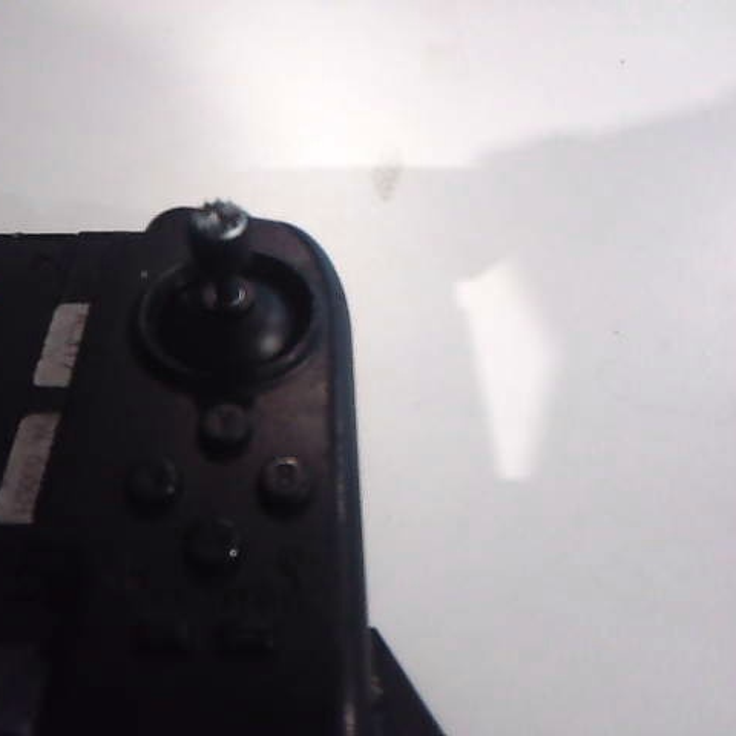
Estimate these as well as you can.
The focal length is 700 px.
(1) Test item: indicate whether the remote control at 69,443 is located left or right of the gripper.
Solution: Left for the remote control at 69,443.
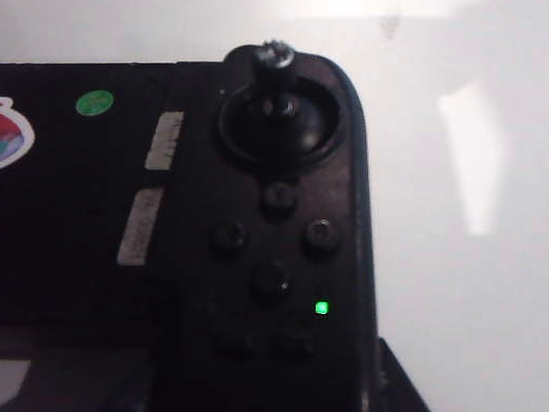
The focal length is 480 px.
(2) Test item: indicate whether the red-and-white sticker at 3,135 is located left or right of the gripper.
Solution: Left for the red-and-white sticker at 3,135.
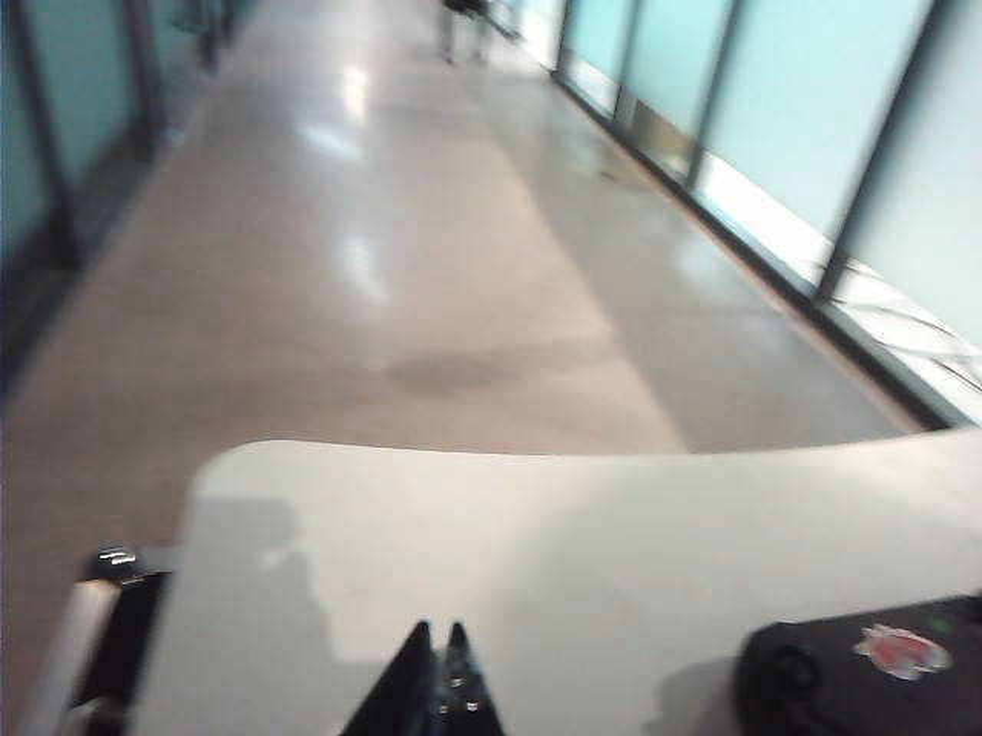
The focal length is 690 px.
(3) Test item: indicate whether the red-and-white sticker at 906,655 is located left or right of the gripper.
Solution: Right for the red-and-white sticker at 906,655.
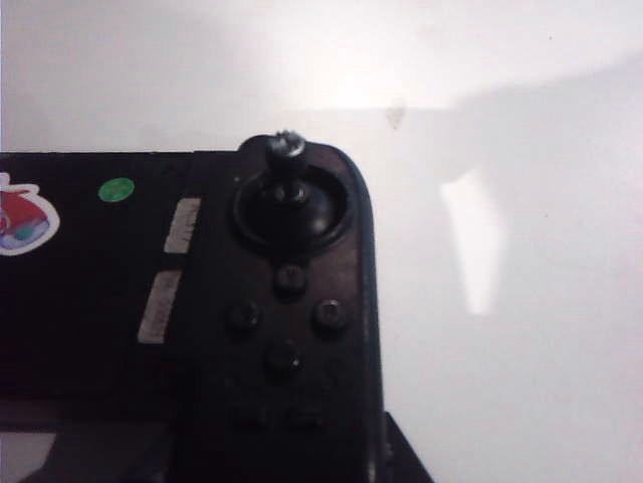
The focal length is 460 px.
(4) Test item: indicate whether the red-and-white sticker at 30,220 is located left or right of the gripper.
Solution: Left for the red-and-white sticker at 30,220.
